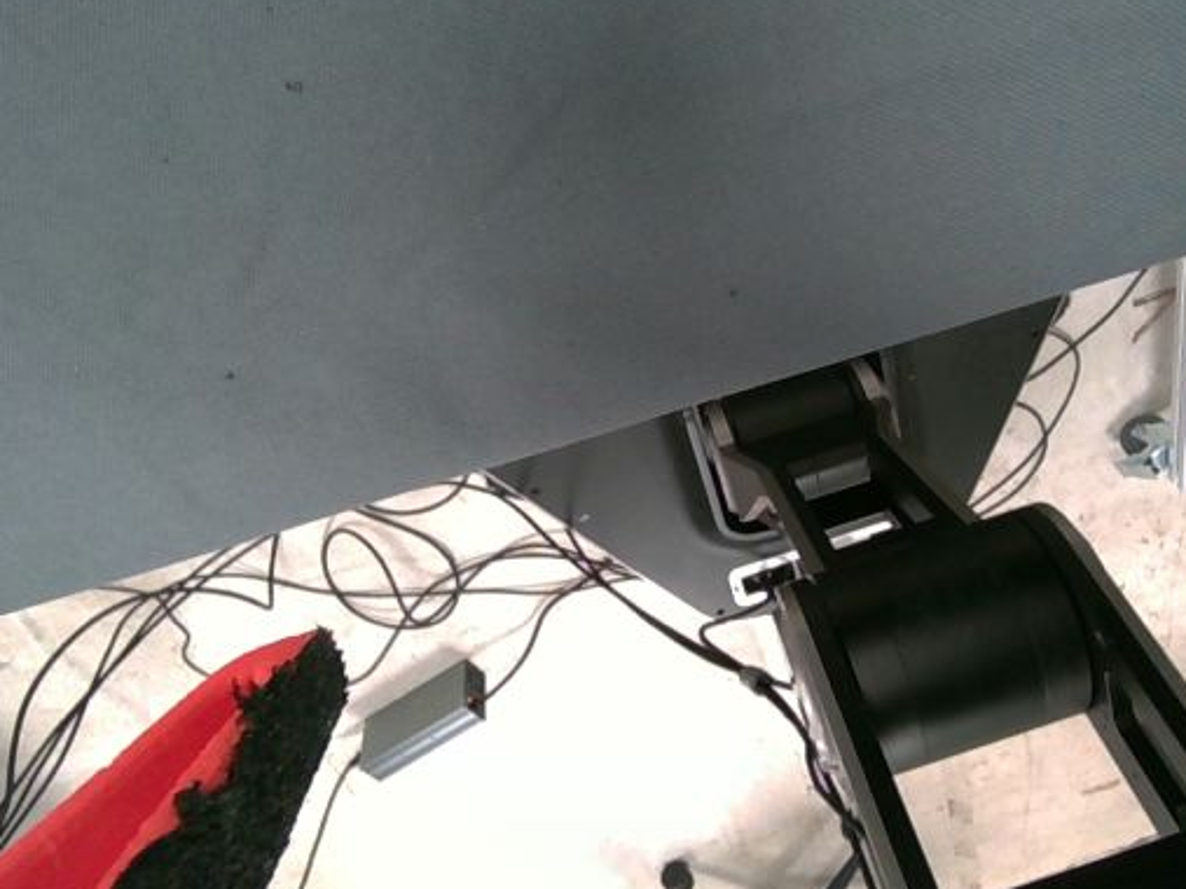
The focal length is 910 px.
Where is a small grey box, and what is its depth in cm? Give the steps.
Location: (445, 707)
Opposite edges: (361, 756), (483, 683)
Size in pixels = sqrt((483 - 361)**2 + (756 - 683)**2) = 142 px
Physical size ~ 22.8 cm
Distance = focal length * physical size / size in pixels = 910 * 22.8 / 142 = 146.1 cm
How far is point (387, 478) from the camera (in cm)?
20.7
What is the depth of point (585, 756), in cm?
157.4
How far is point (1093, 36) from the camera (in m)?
0.186
